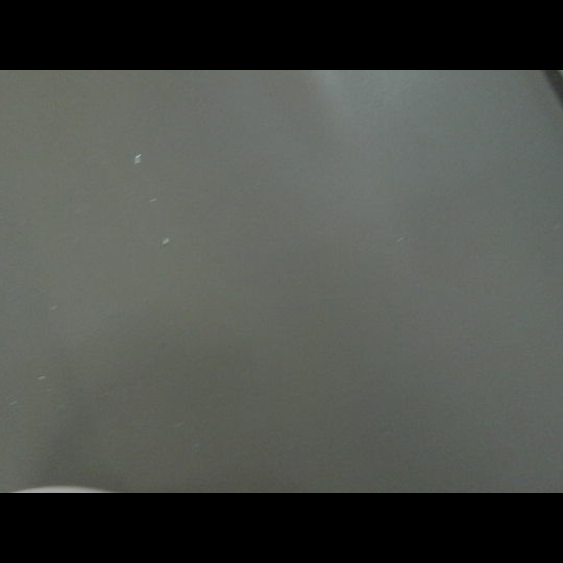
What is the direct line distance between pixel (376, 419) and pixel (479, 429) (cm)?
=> 7.1 centimetres
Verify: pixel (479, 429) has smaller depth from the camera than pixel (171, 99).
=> yes
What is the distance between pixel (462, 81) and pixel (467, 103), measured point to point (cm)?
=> 2.0 centimetres
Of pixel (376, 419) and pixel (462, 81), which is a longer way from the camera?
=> pixel (462, 81)
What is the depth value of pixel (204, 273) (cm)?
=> 35.9 centimetres
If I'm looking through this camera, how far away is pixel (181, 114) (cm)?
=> 39.1 centimetres
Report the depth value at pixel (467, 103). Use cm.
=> 39.7 centimetres
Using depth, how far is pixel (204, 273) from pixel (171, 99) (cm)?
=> 14.8 centimetres
